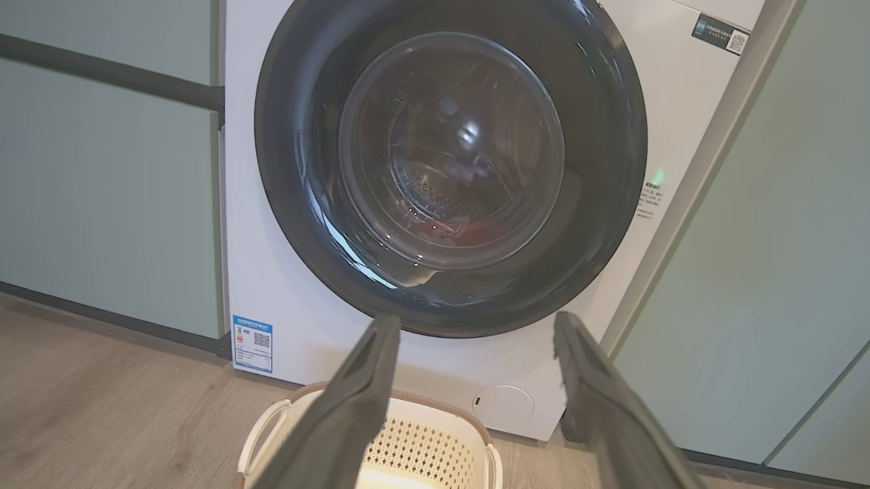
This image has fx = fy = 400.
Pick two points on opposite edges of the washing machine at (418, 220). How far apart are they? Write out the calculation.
Physical size ≈ 61.4 cm
Edges: (225, 220), (660, 220)
Size in pixels = 660 − 225 = 435 px
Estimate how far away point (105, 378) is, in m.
0.658
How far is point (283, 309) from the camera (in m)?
0.631
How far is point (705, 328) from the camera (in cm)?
62.2
